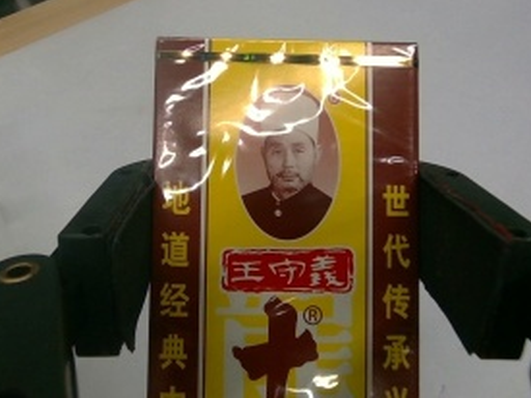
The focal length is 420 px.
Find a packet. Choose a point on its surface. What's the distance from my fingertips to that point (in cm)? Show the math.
Where the fingertips would meet: pixel (277, 194), depth ≈ 11.4 cm
Packet: pixel (284, 277), depth ≈ 8.3 cm
Ahead = object depth - fingertip depth = 8.3 - 11.4 = -3.1 cm
Right of the fingertips ≈ -0.1 cm
Down from the fingertips ≈ 1.4 cm
Total distance = sqrt(ahead^2 + right^2 + down^2) = sqrt((-3.1)^2 + (-0.1)^2 + 1.4^2) = 3.4 cm
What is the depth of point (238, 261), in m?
0.083
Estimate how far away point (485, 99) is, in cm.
26.4
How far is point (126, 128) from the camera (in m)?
0.266
